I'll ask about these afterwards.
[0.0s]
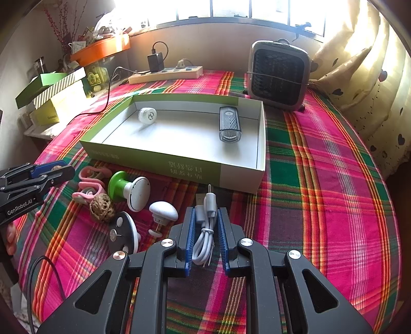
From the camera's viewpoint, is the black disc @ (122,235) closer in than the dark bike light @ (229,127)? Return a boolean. True
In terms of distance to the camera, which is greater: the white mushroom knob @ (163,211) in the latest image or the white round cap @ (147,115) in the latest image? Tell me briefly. Farther: the white round cap
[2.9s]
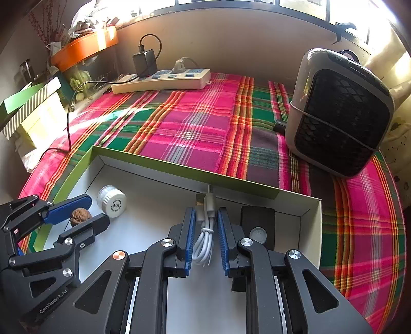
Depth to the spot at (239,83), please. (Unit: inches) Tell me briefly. Close to 12 in.
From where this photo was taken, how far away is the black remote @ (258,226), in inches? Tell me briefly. 4 in.
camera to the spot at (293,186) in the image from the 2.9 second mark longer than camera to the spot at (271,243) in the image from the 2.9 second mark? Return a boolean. True
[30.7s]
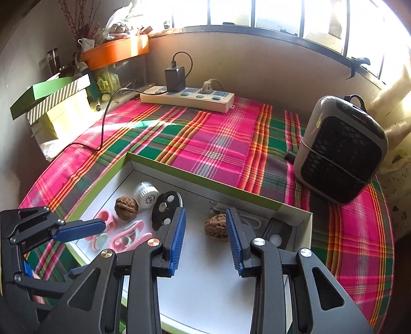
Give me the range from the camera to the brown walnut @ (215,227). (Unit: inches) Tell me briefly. Approximately 5 in.
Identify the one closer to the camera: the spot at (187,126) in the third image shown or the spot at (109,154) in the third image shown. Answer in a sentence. The spot at (109,154) in the third image shown is nearer the lens.
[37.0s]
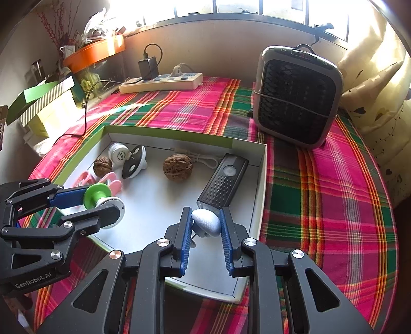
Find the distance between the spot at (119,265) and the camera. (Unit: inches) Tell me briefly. 2 in.
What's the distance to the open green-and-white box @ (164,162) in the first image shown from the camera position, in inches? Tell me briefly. 6 in or so.
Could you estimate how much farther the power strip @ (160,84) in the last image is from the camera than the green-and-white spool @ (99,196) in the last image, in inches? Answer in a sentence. I'd say 9 in.
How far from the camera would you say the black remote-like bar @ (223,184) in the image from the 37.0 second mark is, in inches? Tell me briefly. Close to 6 in.
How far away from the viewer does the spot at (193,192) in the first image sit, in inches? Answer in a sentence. Its depth is about 6 in.
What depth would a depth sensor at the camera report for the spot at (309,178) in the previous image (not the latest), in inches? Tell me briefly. Depth: 7 in.
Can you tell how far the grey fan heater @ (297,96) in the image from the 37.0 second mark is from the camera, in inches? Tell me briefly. 6 in or so.
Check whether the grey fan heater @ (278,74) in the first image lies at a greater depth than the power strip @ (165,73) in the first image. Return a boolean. False
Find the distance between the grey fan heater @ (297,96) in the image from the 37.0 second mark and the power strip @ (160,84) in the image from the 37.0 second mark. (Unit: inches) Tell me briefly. Looks like 13 in.
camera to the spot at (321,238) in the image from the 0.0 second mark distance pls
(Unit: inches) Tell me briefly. About 4 in from the camera.
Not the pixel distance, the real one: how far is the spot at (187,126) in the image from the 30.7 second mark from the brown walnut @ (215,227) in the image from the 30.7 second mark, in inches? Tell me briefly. ~8 in
